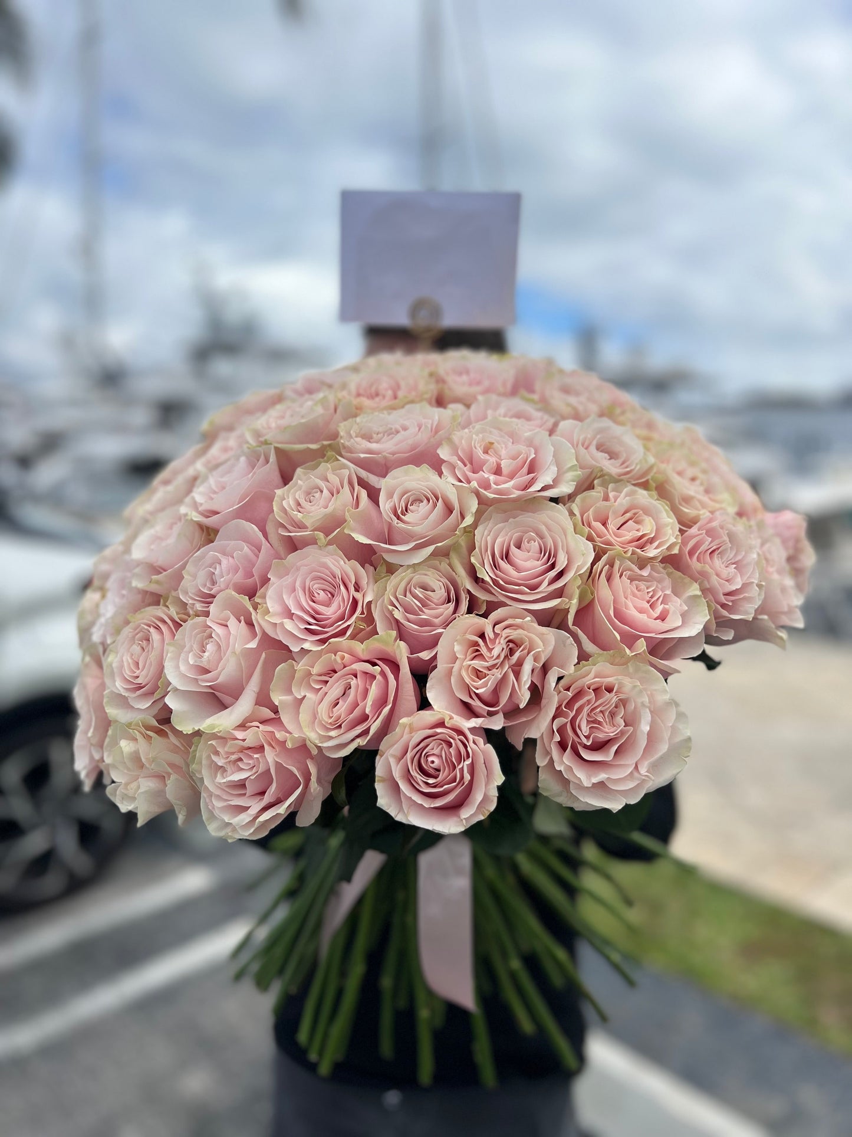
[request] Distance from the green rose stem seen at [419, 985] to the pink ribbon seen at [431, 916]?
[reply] approx. 81 mm
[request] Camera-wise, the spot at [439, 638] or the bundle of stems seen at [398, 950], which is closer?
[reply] the spot at [439, 638]
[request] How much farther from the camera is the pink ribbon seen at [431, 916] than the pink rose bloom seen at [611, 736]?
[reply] approx. 199 mm
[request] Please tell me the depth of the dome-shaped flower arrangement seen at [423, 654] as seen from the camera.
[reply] approx. 871 mm
